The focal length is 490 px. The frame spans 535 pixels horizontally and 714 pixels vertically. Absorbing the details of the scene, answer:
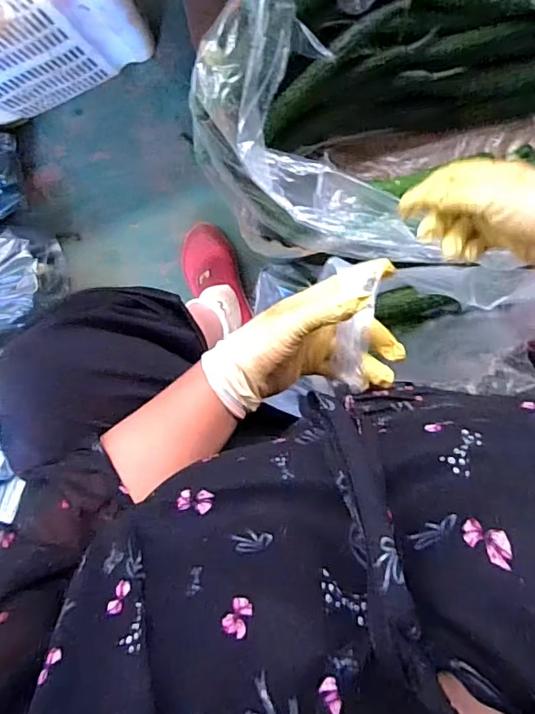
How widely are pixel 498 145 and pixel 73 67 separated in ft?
2.178

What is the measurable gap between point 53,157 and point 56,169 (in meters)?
0.024

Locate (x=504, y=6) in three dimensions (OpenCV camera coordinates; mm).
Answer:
(252, -375, 490)

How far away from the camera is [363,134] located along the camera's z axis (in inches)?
25.63

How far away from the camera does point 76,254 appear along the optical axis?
2.779 feet

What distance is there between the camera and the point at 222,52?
493 mm

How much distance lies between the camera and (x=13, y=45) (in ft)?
2.054

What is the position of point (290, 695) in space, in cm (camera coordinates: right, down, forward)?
(0.7, 11.2, 18.5)

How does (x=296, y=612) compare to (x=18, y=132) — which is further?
(x=18, y=132)

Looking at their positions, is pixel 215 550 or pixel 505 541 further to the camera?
pixel 215 550

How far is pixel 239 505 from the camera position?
0.766ft

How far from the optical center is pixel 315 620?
0.664 ft

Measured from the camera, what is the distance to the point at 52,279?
818 millimetres

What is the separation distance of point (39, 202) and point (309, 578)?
2.878ft

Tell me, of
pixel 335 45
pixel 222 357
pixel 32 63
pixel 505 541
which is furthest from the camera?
pixel 32 63

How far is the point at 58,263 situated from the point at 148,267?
0.544 ft

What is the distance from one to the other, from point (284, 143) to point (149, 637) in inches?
22.59

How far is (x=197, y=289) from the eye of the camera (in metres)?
0.796

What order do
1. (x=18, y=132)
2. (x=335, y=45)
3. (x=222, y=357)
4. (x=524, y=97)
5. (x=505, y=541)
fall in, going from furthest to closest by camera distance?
(x=18, y=132) > (x=524, y=97) > (x=335, y=45) > (x=222, y=357) > (x=505, y=541)

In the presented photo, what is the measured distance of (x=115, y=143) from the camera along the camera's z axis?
847 mm

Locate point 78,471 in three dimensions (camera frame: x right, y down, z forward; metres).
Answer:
(-0.137, 0.079, 0.356)

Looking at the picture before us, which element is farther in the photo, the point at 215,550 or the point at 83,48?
the point at 83,48

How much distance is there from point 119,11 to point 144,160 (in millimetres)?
244
